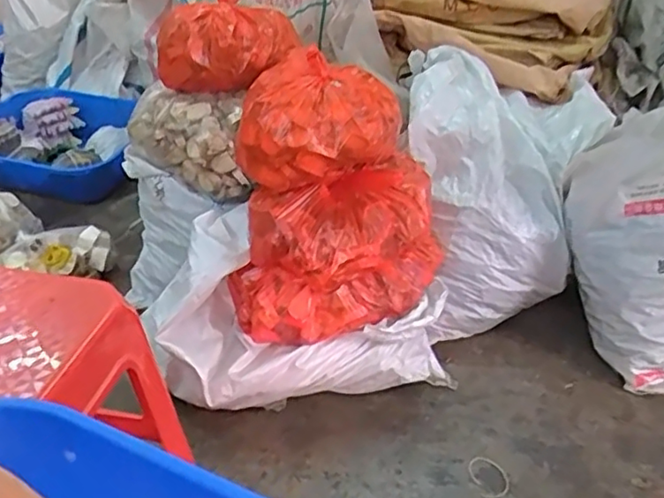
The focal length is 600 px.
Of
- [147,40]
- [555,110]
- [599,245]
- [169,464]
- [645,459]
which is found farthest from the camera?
[147,40]

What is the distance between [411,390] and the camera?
1262 millimetres

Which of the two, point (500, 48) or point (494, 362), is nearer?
point (494, 362)

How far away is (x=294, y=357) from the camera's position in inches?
46.69

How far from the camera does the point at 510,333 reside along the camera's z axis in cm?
140.3

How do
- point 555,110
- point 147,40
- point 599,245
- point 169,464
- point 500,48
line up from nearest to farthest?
point 169,464 < point 599,245 < point 555,110 < point 500,48 < point 147,40

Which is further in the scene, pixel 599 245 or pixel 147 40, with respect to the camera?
pixel 147 40

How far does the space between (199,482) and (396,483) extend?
814 mm

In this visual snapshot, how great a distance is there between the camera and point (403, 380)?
1.264 meters

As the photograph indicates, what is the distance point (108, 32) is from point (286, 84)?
4.368ft

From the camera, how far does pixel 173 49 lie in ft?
4.111

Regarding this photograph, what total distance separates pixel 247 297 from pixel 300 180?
262 millimetres

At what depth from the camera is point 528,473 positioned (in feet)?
3.610

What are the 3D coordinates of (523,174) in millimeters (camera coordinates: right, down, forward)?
(435, -170, 1371)

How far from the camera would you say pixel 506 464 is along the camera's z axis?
1.117 m

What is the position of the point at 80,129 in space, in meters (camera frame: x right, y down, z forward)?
(-0.891, -0.424, 2.143)

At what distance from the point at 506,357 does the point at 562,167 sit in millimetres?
445

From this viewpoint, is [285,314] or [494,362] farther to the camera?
[494,362]

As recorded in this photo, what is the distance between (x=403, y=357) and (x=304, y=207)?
1.229 ft

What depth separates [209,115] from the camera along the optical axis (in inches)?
48.92

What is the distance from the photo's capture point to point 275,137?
106.8 centimetres

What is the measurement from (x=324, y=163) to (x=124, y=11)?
1.468 metres

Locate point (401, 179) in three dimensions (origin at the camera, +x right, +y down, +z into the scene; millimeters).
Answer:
(133, -133, 1153)
